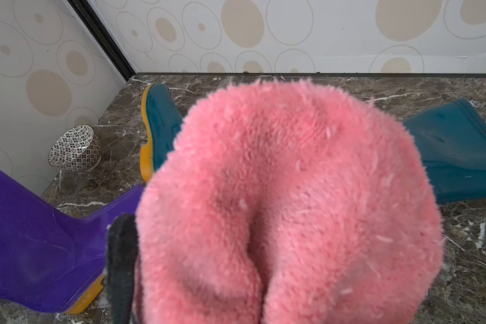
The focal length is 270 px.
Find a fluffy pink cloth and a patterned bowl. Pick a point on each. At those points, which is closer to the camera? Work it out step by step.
Fluffy pink cloth: pixel (288, 216), depth ≈ 7.4 cm
Patterned bowl: pixel (77, 139), depth ≈ 64.9 cm
Compare the depths: 7.4 < 64.9
Closer to the camera: fluffy pink cloth
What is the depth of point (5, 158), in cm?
62.2
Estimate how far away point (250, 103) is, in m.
0.074
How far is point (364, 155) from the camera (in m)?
0.074
